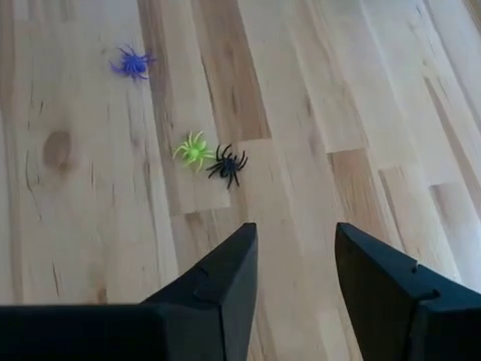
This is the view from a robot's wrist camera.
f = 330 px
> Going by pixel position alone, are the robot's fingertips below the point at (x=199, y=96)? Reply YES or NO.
YES
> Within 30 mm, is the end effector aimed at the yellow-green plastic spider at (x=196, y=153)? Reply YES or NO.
NO
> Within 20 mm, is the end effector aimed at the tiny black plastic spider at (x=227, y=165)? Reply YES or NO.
NO
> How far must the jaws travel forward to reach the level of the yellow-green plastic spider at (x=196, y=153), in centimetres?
about 14.0 cm
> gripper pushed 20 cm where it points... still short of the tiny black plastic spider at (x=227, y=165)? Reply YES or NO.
NO
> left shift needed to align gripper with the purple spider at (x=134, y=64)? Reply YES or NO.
YES
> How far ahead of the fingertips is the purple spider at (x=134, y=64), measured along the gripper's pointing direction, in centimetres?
about 17.3 cm
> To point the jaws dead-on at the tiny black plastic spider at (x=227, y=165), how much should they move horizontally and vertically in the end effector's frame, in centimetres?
left by 4.4 cm and down by 2.1 cm
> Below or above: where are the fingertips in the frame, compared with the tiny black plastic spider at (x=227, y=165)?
below
